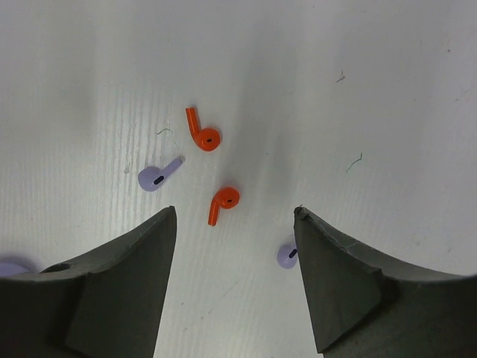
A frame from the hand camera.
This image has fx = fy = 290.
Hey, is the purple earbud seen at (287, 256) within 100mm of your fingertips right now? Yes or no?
Yes
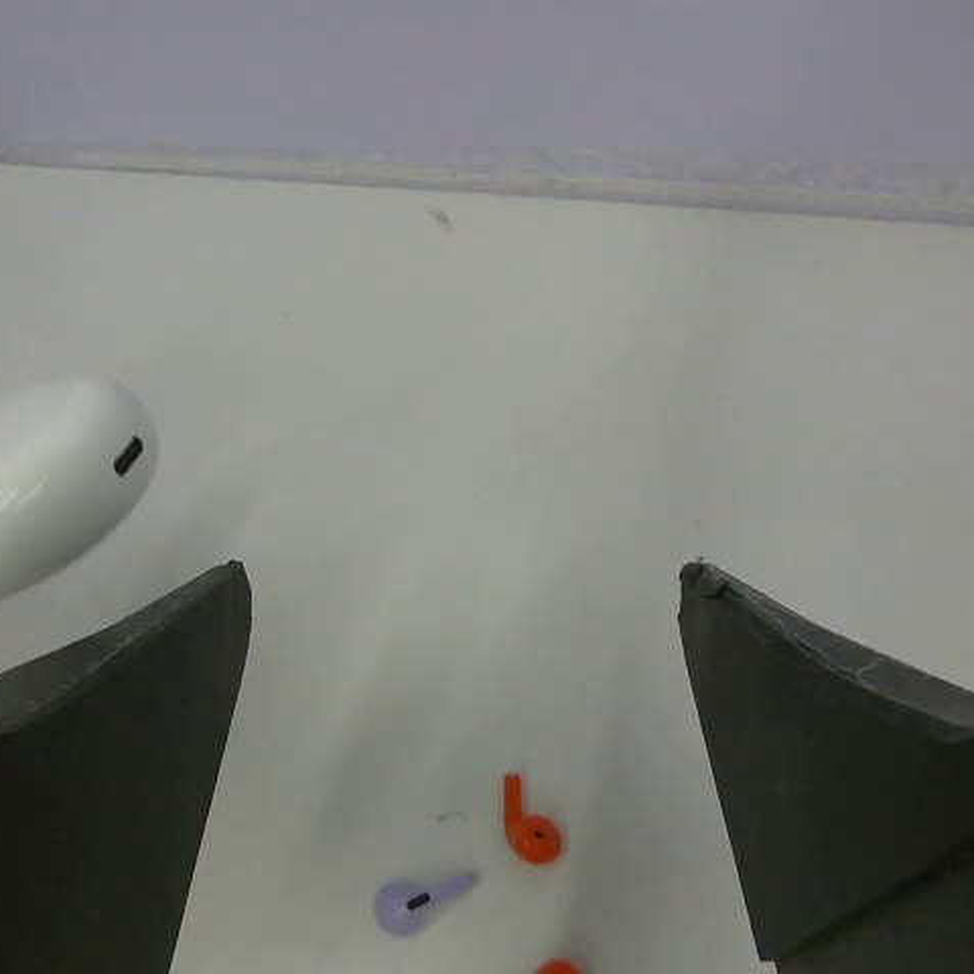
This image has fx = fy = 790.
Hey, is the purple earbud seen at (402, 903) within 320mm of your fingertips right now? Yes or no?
Yes
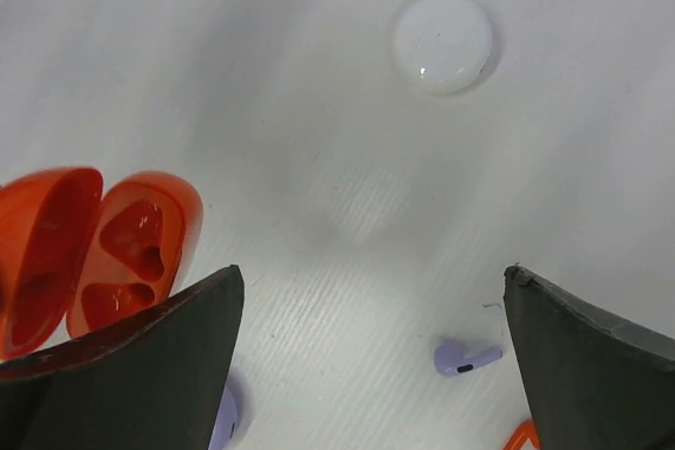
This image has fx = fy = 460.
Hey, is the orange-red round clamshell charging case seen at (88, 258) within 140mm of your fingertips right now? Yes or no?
Yes
